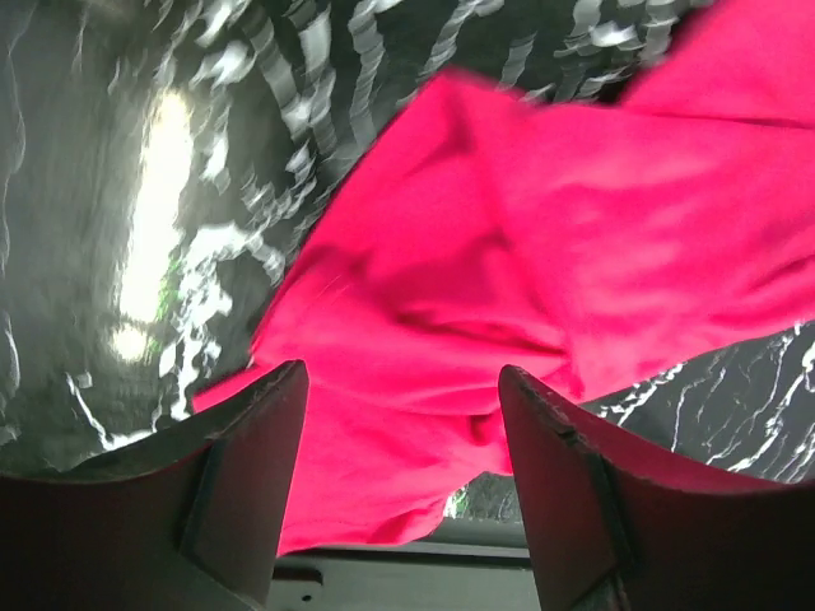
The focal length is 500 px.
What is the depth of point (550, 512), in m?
0.10
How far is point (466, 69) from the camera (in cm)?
23.4
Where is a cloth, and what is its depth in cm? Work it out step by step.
Location: (590, 247)
Edges: (434, 80), (609, 393)
Size in pixels = √((609 - 434)² + (393 - 80)²) = 359 px
Physical size ≈ 19.6 cm
Distance = focal length × physical size / size in pixels = 500 × 19.6 / 359 = 27.3 cm
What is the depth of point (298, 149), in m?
0.23
